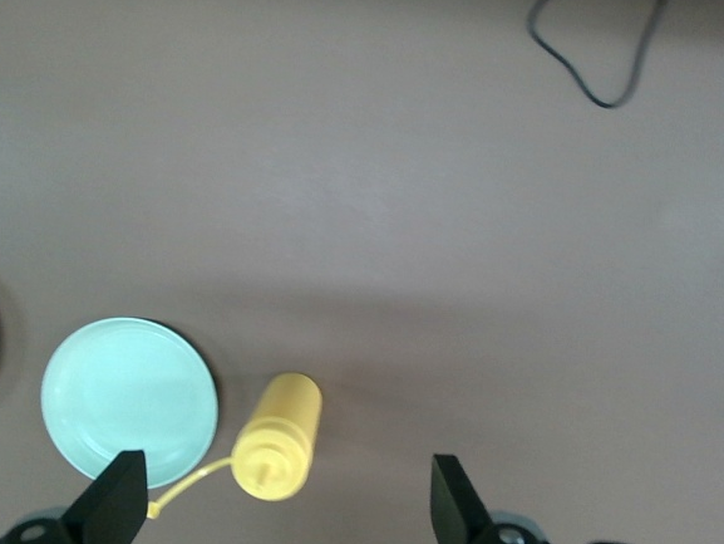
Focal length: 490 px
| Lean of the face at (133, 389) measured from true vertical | 88 deg |
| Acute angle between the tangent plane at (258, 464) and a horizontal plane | 16 deg |
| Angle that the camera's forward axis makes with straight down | 4 deg |
